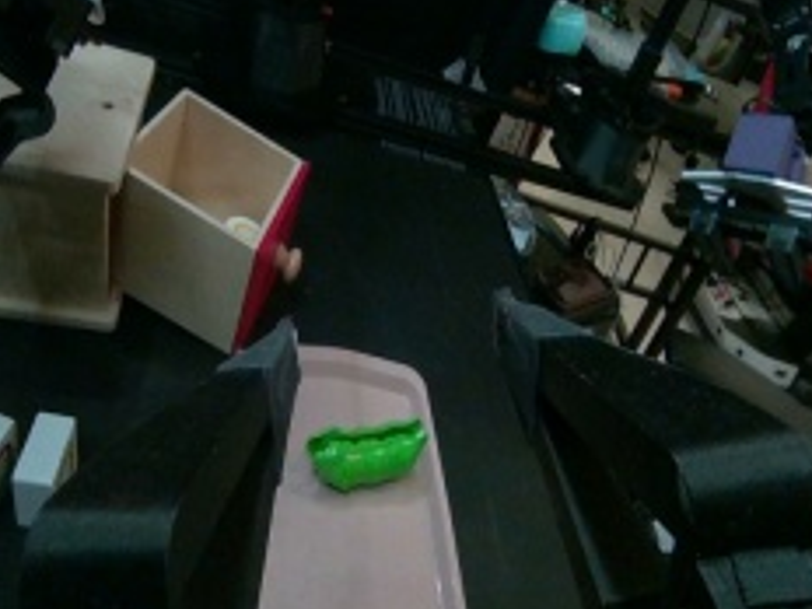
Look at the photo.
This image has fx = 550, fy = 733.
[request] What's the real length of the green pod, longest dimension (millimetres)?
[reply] approximately 78 mm
